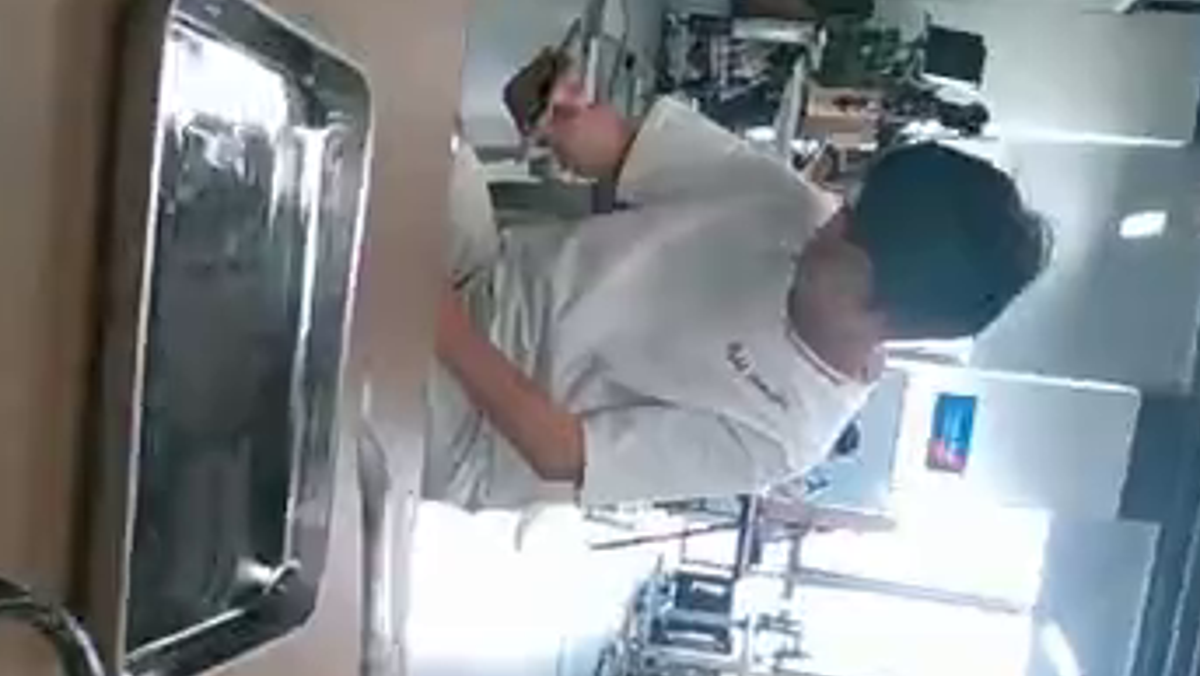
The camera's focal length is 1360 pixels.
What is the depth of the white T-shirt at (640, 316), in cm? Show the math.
True size ≈ 45.5 cm
Opposite edges: (634, 143), (647, 500)
Size in pixels = √((647 − 634)² + (500 − 143)²) = 357 px
Depth = focal length × true size / size in pixels = 1360 × 45.5 / 357 = 173.3 cm
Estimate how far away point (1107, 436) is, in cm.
568.1
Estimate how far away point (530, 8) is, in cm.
373.2
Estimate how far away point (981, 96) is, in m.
5.845
